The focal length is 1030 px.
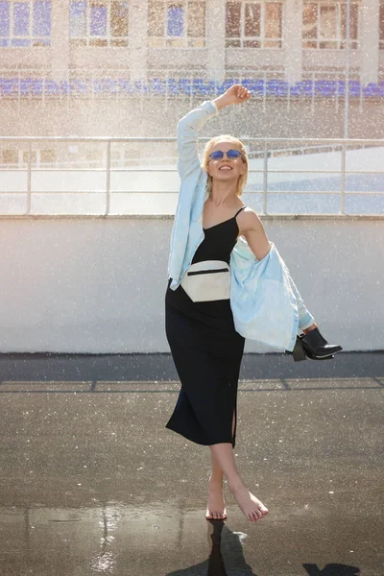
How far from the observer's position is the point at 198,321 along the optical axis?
378 cm

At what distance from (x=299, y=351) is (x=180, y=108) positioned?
87.7 ft

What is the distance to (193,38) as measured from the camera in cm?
3073

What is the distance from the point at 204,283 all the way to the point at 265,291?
0.72ft

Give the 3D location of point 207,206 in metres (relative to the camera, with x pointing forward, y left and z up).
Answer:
(3.80, -0.06, 0.30)

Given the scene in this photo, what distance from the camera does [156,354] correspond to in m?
9.48

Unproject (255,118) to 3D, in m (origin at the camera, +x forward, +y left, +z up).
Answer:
(30.23, -1.87, 4.95)

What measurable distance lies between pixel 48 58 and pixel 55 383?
944 inches

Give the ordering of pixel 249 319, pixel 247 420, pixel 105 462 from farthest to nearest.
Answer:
pixel 247 420 > pixel 105 462 > pixel 249 319

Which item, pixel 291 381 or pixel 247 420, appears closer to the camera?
pixel 247 420

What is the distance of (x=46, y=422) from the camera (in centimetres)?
580

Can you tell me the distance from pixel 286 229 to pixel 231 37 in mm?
22605

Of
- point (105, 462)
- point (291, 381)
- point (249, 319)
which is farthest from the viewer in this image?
point (291, 381)

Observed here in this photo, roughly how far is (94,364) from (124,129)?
22.8m

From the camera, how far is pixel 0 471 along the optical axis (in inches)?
180

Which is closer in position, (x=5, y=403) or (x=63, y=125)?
(x=5, y=403)

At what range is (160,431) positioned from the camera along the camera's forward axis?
5.59 metres

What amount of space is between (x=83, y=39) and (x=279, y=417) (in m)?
26.1

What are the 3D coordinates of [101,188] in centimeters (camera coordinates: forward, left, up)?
(1673, 147, 161)

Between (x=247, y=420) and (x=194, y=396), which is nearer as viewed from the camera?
(x=194, y=396)

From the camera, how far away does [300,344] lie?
12.5 feet

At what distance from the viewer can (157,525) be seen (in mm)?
3688

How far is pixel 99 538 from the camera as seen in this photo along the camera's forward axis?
352 centimetres
